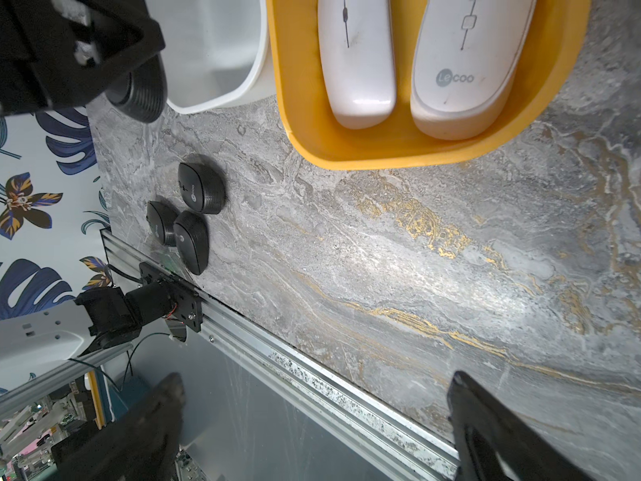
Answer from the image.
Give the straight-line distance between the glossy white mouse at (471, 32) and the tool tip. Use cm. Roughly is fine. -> About 18 centimetres
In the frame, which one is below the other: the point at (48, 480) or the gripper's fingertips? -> The point at (48, 480)
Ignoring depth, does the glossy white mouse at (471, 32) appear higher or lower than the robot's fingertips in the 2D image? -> Higher
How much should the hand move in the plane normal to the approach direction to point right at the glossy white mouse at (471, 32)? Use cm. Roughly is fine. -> Right 8 centimetres; up 12 centimetres
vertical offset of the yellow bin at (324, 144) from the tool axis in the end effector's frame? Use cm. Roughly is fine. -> Up 6 centimetres
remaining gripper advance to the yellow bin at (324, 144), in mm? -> About 145 millimetres
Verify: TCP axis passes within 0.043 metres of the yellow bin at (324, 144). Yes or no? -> No
